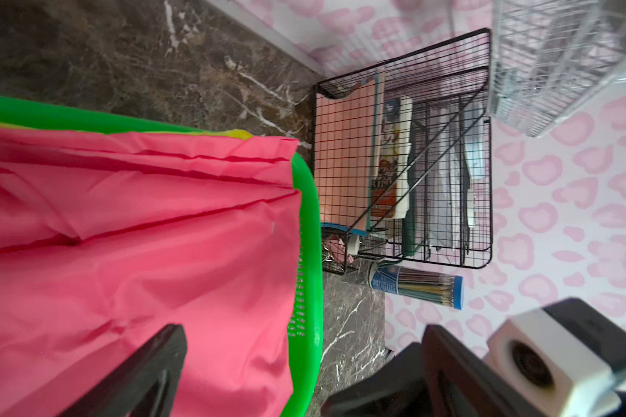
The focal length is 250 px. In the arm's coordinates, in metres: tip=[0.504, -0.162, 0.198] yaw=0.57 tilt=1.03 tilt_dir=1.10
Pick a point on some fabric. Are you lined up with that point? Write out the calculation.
Fabric: pixel (114, 235)
Going straight down, the gripper lands at: (182, 287)
Offset right in the image ≈ -0.032 m
Offset up in the image ≈ 0.033 m
Image right, in the arm's axes = (cos(yaw), sin(yaw)) = (cos(0.57), sin(0.57)) = (0.842, 0.540)
Image up, in the arm's axes = (-sin(yaw), cos(yaw)) = (-0.540, 0.842)
Move = offset right × image right + offset up × image up = -0.032 × (0.842, 0.540) + 0.033 × (-0.540, 0.842) = (-0.045, 0.011) m
New position = tip + move = (0.504, -0.162) + (-0.045, 0.011) = (0.459, -0.151) m
Length of the move = √((-0.045)² + 0.011²) = 0.046 m
Lined up (within 0.02 m)? 0.046 ≥ 0.02, so no
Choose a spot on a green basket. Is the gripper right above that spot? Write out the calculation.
Green basket: pixel (24, 113)
Going straight down, the gripper lands at: (182, 287)
Offset right in the image ≈ -0.058 m
Offset up in the image ≈ 0.081 m
Image right, in the arm's axes = (cos(yaw), sin(yaw)) = (cos(0.57), sin(0.57)) = (0.842, 0.540)
Image up, in the arm's axes = (-sin(yaw), cos(yaw)) = (-0.540, 0.842)
Move = offset right × image right + offset up × image up = -0.058 × (0.842, 0.540) + 0.081 × (-0.540, 0.842) = (-0.093, 0.037) m
New position = tip + move = (0.504, -0.162) + (-0.093, 0.037) = (0.411, -0.125) m
Length of the move = √((-0.093)² + 0.037²) = 0.100 m
Lined up (within 0.02 m)? 0.100 ≥ 0.02, so no
